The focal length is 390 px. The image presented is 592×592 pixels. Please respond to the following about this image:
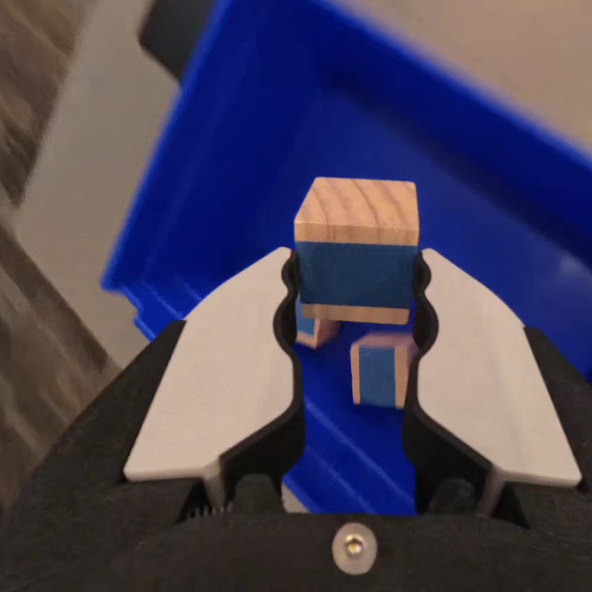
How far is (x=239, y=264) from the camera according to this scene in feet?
1.133

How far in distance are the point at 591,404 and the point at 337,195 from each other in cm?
9.6

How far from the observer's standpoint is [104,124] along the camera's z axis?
0.407 metres

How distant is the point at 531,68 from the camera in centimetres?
20.8

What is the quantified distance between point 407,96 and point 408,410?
0.632 ft

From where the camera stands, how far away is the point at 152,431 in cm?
7.4

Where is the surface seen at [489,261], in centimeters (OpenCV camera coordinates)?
(12.9, -2.3, 23.6)

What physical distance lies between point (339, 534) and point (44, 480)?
47mm

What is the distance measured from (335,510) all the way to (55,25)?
1981 millimetres

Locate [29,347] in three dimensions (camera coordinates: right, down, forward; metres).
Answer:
(-1.155, 0.219, 1.973)

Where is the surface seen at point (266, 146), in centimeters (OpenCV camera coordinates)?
(-1.9, -11.0, 28.3)

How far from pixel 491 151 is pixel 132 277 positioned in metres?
0.241

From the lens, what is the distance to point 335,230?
4.65 inches

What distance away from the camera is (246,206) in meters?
0.313

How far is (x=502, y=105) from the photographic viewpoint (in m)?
0.137

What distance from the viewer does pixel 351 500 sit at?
22.8 centimetres

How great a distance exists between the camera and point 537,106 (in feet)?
0.687
